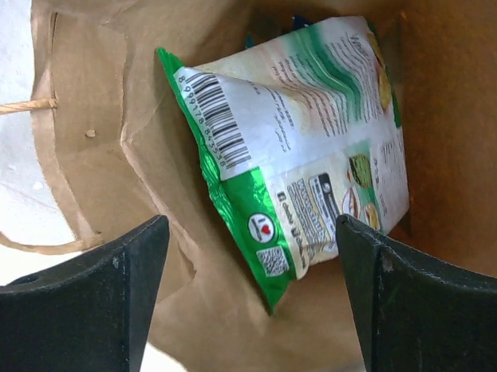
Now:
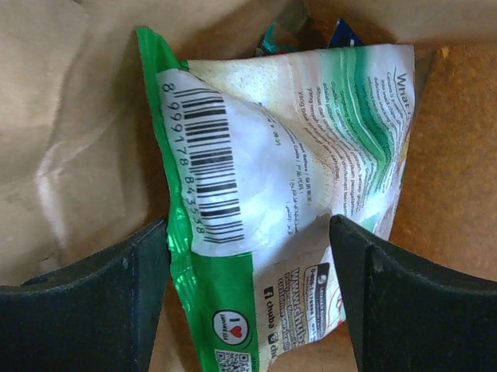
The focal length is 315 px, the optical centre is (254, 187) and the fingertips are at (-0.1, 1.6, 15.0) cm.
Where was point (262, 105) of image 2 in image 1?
[249, 81]
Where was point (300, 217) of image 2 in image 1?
[289, 138]
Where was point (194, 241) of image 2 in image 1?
[221, 174]
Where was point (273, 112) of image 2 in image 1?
[257, 83]
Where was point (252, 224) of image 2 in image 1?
[254, 147]
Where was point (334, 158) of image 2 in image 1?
[305, 96]
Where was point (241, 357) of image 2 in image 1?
[276, 251]
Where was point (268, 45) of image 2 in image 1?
[248, 45]
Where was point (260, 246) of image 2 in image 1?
[264, 161]
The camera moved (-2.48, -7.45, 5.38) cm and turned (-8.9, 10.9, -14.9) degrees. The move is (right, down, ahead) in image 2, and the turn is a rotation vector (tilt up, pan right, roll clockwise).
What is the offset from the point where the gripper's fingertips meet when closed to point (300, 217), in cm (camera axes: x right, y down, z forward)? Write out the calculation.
In image 1: (289, 138)
Lens distortion: small
Without the rotation = (289, 138) rotated by (8.9, -10.9, 14.9) degrees = (248, 90)
Parallax in y = 90 - 217 = -127 px
Pixels from centre = 90 - 187 = -97 px
Depth = (focal length × move down - pixels from centre × move ahead) / parallax = (315 × (-7.45) - (-97) × 5.38) / (-127) = (-2346.75 - (-521.86)) / (-127) = -1824.89 / (-127) = 14.4 cm
Right of the camera = (x - centre x) × depth / focal length = (300 - 254) × 14.4 / 315 = 2.1 cm
Down from the camera = (y - centre y) × depth / focal length = (217 - 187) × 14.4 / 315 = 1.4 cm
Offset = (right, down, depth) - fingertips = (2.1, 1.4, 14.4) - (-0.1, 1.6, 15.0) = (2.2, -0.2, -0.6) cm
Would the fingertips close on that exact spot? maybe
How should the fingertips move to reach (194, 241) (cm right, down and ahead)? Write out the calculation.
In image 1: (221, 174)
Lens distortion: small
Without the rotation = (221, 174) rotated by (8.9, -10.9, 14.9) degrees = (169, 107)
Parallax in y = 107 - 241 = -134 px
Pixels from centre = 107 - 187 = -80 px
Depth = (focal length × move down - pixels from centre × move ahead) / parallax = (315 × (-7.45) - (-80) × 5.38) / (-134) = (-2346.75 - (-430.4)) / (-134) = -1916.35 / (-134) = 14.3 cm
Right of the camera = (x - centre x) × depth / focal length = (194 - 254) × 14.3 / 315 = -2.7 cm
Down from the camera = (y - centre y) × depth / focal length = (241 - 187) × 14.3 / 315 = 2.5 cm
Offset = (right, down, depth) - fingertips = (-2.7, 2.5, 14.3) - (-0.1, 1.6, 15.0) = (-2.6, 0.9, -0.7) cm
Would the fingertips close on that exact spot? maybe
